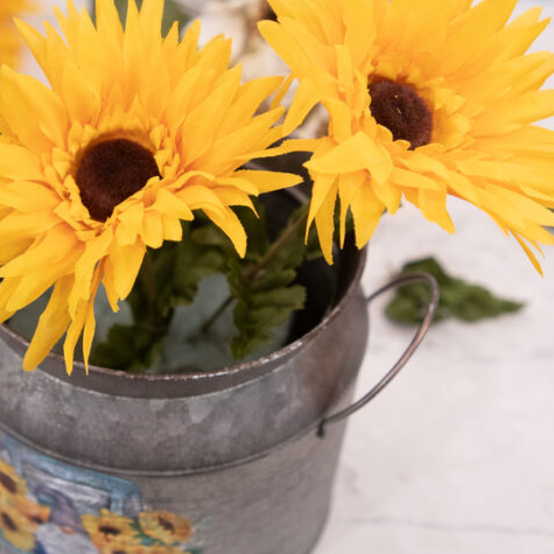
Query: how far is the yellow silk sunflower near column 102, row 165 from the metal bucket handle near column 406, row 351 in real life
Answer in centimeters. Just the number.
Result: 15.9
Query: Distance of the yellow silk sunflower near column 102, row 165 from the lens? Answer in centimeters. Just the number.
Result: 44.9
